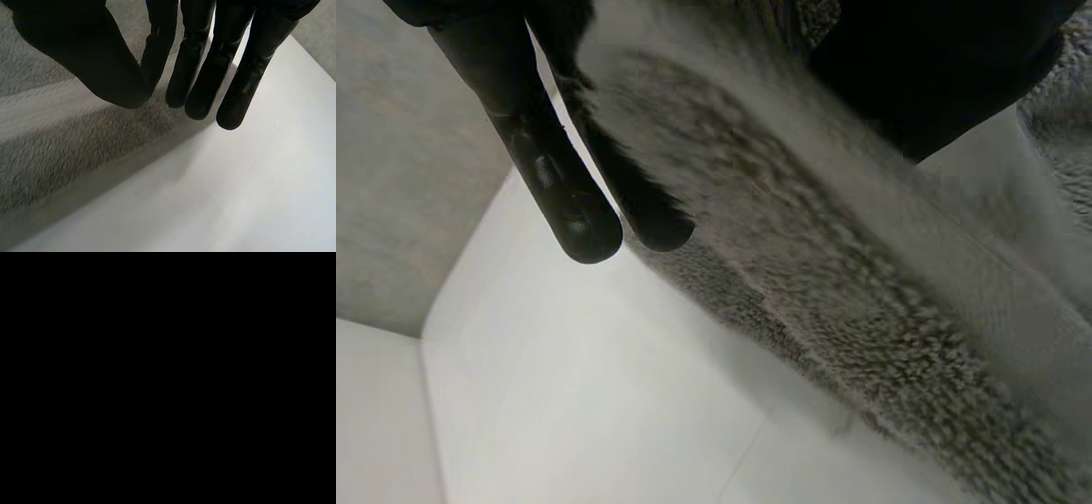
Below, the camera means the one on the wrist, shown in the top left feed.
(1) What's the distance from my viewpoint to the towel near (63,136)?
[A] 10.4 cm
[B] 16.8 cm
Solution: [B]
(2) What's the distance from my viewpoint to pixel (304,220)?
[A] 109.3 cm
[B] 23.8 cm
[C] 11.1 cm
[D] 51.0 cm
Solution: [B]
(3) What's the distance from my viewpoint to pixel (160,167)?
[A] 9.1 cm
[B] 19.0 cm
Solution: [B]
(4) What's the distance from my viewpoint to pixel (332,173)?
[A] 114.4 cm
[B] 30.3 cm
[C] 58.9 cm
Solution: [B]
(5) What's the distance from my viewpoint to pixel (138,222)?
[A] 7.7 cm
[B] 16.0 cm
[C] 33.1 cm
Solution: [B]
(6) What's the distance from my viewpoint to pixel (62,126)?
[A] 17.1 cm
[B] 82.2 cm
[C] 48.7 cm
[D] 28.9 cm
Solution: [A]
